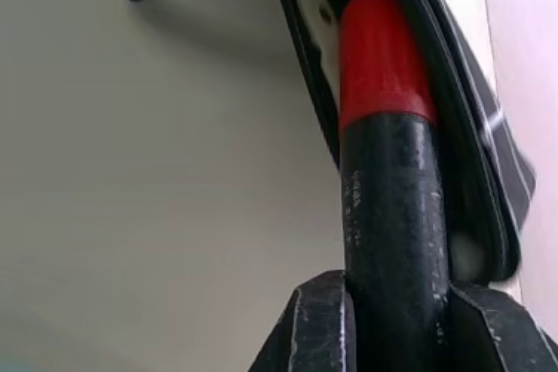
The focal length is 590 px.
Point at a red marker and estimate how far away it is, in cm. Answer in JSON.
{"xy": [385, 67], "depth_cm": 10.6}
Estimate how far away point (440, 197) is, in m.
0.099
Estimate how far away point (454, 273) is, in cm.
11.2
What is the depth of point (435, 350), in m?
0.082
